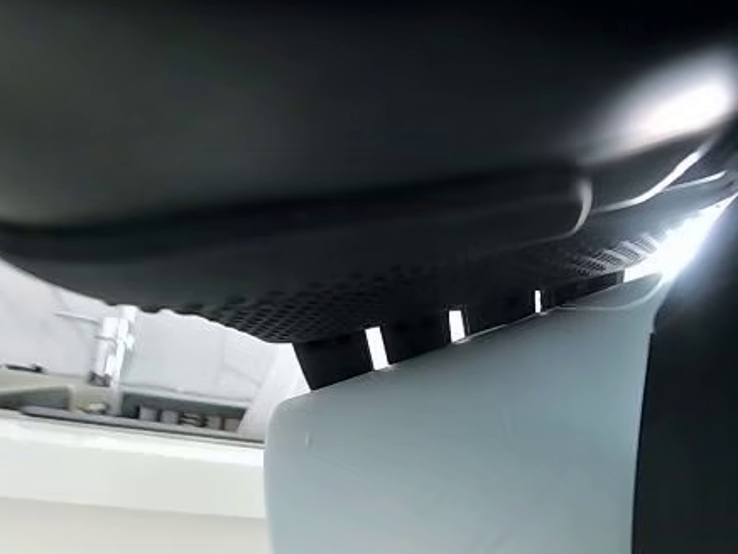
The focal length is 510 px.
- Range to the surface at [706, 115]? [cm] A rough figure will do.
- 6 centimetres
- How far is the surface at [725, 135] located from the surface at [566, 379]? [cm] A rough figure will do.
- 4 centimetres
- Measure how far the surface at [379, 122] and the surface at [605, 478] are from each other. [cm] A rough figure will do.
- 6 centimetres
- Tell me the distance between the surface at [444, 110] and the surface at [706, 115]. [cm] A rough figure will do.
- 3 centimetres
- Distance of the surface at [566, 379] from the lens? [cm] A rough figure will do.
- 8 centimetres
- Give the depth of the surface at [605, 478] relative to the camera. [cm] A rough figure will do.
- 7 centimetres
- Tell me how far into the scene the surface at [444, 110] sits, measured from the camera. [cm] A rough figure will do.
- 6 centimetres
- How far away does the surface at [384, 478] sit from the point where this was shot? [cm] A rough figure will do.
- 8 centimetres
